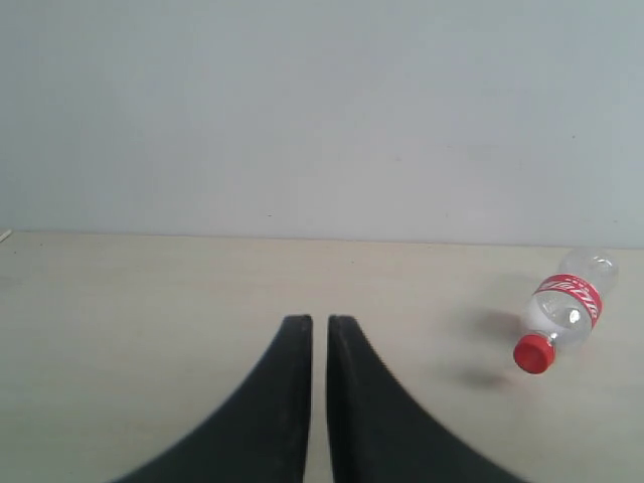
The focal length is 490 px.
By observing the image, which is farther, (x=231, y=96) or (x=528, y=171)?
(x=528, y=171)

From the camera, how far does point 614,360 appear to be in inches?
19.10

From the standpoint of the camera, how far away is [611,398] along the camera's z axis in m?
0.44

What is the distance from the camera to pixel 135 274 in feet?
1.98

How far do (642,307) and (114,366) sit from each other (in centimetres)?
57.3

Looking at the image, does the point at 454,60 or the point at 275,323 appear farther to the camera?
the point at 454,60

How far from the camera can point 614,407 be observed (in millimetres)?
427

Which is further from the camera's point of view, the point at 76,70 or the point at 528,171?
the point at 528,171

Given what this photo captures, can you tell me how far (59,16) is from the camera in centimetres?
55.9

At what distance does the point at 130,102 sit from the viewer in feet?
1.99

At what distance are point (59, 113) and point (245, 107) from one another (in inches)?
8.93

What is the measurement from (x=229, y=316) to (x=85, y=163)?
0.30 metres

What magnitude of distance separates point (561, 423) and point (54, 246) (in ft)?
2.02

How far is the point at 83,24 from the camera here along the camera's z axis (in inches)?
22.19

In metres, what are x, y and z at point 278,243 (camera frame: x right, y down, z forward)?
(-0.059, 0.034, 0.699)

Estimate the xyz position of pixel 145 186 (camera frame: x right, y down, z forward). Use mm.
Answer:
(-233, -43, 663)

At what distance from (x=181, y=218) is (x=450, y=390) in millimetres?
424

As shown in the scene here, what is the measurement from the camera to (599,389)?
0.45 metres

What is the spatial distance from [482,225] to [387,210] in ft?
0.45

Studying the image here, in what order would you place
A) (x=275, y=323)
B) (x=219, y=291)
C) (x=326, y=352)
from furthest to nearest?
(x=219, y=291) → (x=275, y=323) → (x=326, y=352)

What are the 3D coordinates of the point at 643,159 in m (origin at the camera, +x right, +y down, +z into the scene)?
(0.421, -0.078, 0.652)

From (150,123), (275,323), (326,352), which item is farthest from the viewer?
(150,123)

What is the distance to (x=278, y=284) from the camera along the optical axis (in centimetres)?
59.2
